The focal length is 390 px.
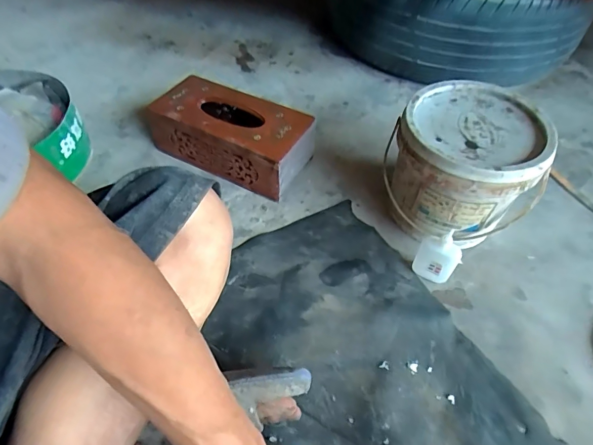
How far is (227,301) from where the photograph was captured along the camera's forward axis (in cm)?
52.3

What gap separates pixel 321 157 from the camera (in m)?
0.723

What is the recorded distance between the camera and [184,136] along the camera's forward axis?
2.124 feet

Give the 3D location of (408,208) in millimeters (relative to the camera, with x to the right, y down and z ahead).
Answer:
(163, -21, 573)

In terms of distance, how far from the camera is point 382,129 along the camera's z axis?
0.756 metres

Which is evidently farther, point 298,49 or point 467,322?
point 298,49

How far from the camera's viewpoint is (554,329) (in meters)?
0.520

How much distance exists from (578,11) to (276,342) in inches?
31.07

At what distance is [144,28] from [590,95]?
1.046 meters

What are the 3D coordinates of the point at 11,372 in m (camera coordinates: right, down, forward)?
(-0.211, 0.111, 0.290)

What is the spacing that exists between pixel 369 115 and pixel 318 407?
22.04 inches

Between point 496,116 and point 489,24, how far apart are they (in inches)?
11.46

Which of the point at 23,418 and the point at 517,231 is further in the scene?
the point at 517,231

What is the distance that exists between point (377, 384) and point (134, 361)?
1.008ft

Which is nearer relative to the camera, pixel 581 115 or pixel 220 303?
pixel 220 303

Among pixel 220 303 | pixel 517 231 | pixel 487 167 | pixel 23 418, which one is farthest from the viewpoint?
pixel 517 231

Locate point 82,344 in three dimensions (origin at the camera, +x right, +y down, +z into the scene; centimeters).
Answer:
(-13.1, 7.5, 24.1)

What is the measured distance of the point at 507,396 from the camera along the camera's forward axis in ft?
1.534

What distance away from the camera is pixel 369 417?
1.451 ft

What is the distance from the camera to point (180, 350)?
0.852 feet

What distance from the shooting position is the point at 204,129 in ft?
2.027

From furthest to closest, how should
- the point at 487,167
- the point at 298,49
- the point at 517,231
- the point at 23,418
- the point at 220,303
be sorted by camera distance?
the point at 298,49, the point at 517,231, the point at 220,303, the point at 487,167, the point at 23,418

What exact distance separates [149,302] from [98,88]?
0.786m
